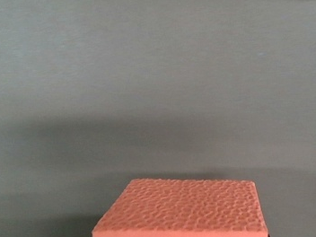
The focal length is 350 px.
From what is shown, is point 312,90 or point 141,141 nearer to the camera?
point 312,90

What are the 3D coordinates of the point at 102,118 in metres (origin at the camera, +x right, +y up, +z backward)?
(-0.035, 0.000, -0.232)

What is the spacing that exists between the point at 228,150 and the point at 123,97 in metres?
0.07

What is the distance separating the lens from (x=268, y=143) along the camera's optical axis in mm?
211

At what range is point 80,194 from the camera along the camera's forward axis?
243 mm

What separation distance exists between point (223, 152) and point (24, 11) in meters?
0.15

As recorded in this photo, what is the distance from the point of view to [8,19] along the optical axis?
23.8 centimetres

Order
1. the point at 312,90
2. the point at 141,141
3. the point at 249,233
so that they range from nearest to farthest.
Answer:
the point at 249,233, the point at 312,90, the point at 141,141

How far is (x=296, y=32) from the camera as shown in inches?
7.82

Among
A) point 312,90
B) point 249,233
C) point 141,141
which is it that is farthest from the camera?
point 141,141

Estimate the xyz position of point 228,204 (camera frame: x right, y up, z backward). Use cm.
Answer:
(2.7, -3.3, -13.2)

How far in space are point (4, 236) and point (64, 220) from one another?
4.7cm

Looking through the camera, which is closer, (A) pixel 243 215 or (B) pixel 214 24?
(A) pixel 243 215

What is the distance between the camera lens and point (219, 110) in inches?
8.44

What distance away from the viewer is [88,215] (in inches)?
9.58

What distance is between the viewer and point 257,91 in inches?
8.19

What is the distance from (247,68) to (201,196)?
98mm

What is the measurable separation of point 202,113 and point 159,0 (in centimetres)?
7.4

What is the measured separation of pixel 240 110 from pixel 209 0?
0.07 m

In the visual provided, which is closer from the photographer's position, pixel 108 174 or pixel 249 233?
pixel 249 233

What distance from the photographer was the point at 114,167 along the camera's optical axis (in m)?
0.23

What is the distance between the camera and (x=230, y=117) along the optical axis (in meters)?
0.21

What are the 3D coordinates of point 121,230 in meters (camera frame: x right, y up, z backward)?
(-0.011, -0.036, -0.113)
